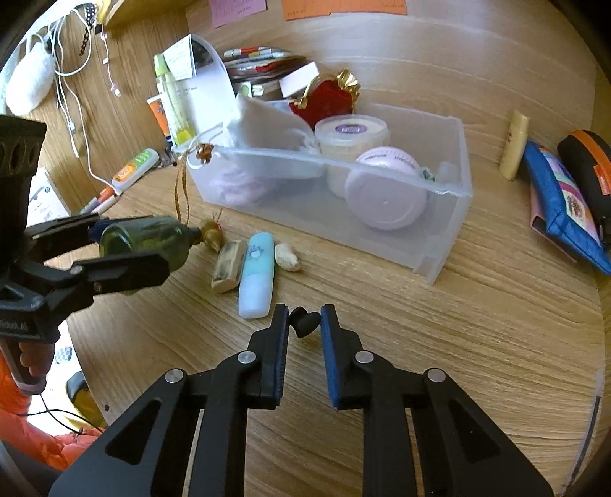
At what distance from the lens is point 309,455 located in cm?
9.0

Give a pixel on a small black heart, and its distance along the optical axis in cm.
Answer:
(304,323), 12.1 cm

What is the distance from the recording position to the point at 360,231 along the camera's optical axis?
0.527 feet

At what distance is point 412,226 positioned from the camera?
13.0 centimetres

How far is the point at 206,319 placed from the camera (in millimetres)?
154

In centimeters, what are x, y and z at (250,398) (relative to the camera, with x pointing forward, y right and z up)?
(6.4, -1.7, -4.7)

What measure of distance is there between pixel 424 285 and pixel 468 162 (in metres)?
0.090

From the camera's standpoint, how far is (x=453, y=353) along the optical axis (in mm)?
115

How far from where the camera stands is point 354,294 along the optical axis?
0.510 feet

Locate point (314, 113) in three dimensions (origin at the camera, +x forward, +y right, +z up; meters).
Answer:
(0.195, 0.011, 0.132)

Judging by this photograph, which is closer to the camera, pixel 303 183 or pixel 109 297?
pixel 303 183

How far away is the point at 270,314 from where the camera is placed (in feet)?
0.501

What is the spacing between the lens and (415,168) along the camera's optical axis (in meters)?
0.143

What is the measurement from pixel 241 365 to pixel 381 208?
11.3cm

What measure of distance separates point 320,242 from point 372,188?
75 mm

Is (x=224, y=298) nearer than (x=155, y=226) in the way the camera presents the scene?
No

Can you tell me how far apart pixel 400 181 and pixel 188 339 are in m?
0.167
